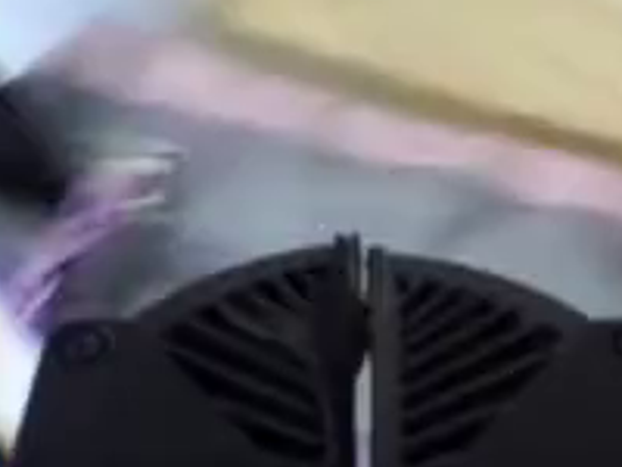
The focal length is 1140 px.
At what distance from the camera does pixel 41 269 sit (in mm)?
282

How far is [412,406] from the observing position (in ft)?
0.474

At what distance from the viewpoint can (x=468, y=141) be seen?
30.6 cm

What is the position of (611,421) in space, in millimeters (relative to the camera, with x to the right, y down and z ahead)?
(35, 22, 134)

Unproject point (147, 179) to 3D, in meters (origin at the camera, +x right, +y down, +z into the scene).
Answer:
(-0.043, -0.015, 0.304)

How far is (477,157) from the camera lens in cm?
30.2

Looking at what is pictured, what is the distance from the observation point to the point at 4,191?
0.980 feet

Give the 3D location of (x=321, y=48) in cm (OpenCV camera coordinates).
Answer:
(0.3, -5.6, 34.0)

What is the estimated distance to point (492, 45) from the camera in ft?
1.007

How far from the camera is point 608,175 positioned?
289 mm

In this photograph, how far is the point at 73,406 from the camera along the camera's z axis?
0.469ft

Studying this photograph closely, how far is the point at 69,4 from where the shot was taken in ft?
1.292

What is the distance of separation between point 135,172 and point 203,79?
4.7 centimetres
